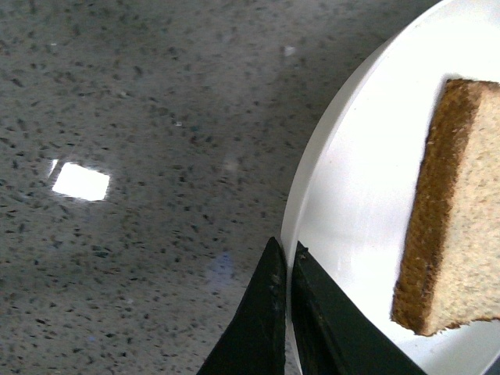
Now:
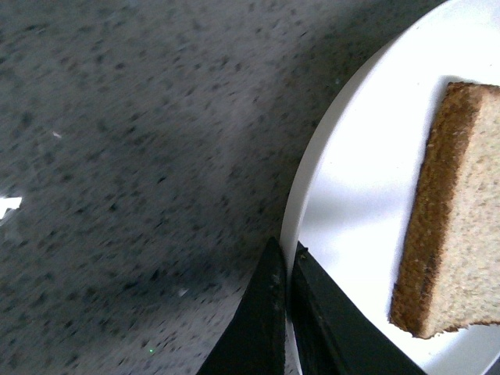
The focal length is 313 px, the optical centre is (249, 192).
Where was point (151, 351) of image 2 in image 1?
out of view
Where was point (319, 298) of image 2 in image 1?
on the gripper
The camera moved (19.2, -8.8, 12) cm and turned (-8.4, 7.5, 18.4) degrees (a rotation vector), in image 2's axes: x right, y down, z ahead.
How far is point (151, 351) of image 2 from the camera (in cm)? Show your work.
In image 1: out of view, so can't triangulate
Depth ≈ 10.5 cm
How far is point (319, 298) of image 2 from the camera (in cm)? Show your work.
In image 1: it moves with the camera, so can't triangulate
Depth ≈ 7.3 cm
